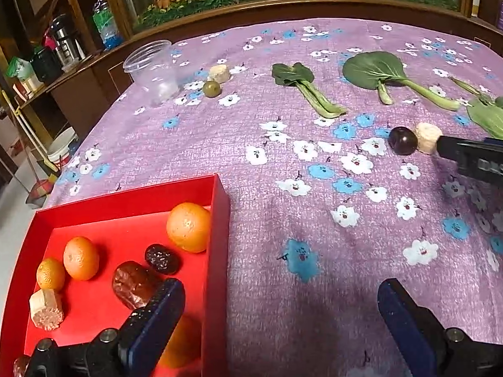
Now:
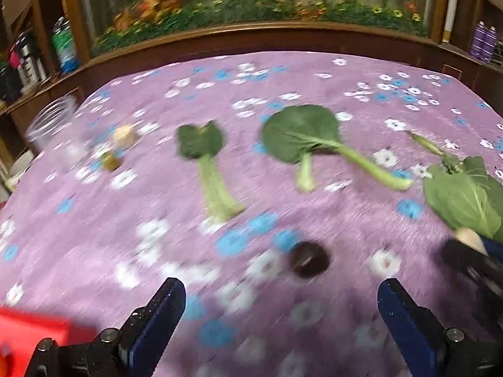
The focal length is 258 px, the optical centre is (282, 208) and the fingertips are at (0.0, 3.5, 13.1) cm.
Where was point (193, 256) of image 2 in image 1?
[315, 139]
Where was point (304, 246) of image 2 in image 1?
[401, 128]
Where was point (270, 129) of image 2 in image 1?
[349, 67]
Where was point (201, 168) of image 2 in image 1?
[304, 88]
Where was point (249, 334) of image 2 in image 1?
[372, 185]
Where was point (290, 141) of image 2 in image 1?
[367, 75]
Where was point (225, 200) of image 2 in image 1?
[330, 106]
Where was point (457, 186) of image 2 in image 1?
[492, 111]
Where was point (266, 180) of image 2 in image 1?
[356, 98]
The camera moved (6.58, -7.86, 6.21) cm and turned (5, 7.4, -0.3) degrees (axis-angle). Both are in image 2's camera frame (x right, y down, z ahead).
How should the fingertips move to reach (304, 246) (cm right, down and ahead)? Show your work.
Match in image 1: (401, 128)
Lens distortion: too large to triangulate
Depth by eye ≈ 16.5 cm
Right of the camera = (x − centre x) × depth ÷ focal length = (304 − 282) × 16.5 ÷ 258 = 1.4 cm
Down from the camera = (y − centre y) × depth ÷ focal length = (246 − 208) × 16.5 ÷ 258 = 2.4 cm
Offset = (right, down, depth) − fingertips = (1.4, 2.4, 16.5) − (0.0, 3.5, 13.1) = (1.4, -1.1, 3.4) cm
Would closing now pinch that exact spot? no
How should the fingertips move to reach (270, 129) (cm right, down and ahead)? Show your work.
Match in image 1: (349, 67)
Lens distortion: too large to triangulate
Depth by eye ≈ 26.5 cm
Right of the camera ≈ -1.3 cm
Down from the camera ≈ -8.4 cm
Offset = (right, down, depth) − fingertips = (-1.3, -8.4, 26.5) − (0.0, 3.5, 13.1) = (-1.3, -11.9, 13.4) cm
Would closing now pinch that exact spot? no
